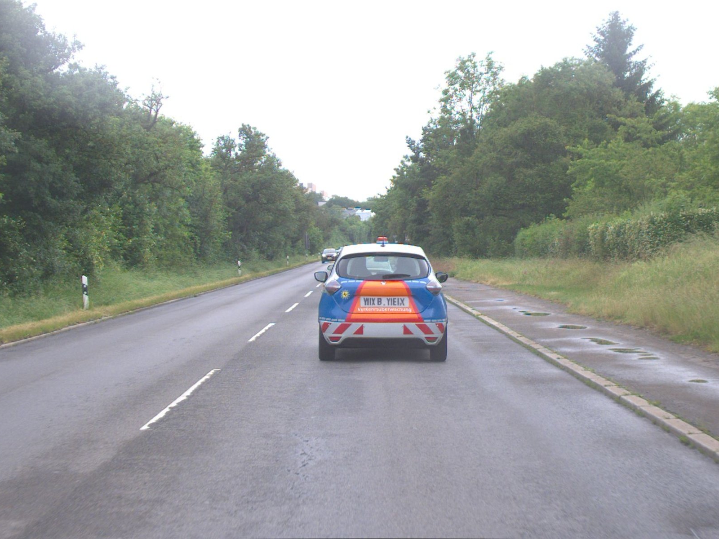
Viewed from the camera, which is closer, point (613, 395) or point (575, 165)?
point (613, 395)

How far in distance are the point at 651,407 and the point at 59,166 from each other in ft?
104

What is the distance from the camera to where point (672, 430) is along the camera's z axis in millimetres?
12712

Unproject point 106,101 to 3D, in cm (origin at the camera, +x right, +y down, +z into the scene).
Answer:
(-724, -478, 4414)

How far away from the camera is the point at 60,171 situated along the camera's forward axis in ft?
144

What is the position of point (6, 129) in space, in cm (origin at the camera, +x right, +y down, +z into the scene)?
(-901, -356, 3932)

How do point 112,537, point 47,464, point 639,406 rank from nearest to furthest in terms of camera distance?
1. point 112,537
2. point 47,464
3. point 639,406

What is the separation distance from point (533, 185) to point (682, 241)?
33.7 m

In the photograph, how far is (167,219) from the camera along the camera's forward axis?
74.9m

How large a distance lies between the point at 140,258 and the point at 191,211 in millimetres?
11428

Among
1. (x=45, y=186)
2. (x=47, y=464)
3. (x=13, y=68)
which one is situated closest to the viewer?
(x=47, y=464)

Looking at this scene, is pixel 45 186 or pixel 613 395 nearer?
pixel 613 395

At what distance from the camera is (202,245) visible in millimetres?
77443

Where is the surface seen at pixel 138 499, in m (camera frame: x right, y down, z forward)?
(-1.33, 1.38, 9.29)

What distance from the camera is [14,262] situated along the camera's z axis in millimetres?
43576

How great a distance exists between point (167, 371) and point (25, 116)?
2580cm

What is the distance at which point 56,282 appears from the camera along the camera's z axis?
1719 inches

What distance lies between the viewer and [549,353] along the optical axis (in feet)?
71.4

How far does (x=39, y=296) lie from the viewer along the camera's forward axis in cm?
4348

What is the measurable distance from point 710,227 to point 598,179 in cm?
2066

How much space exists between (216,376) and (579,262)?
40.9 meters

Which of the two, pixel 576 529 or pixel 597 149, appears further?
pixel 597 149

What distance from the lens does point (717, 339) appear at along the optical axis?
2057 centimetres
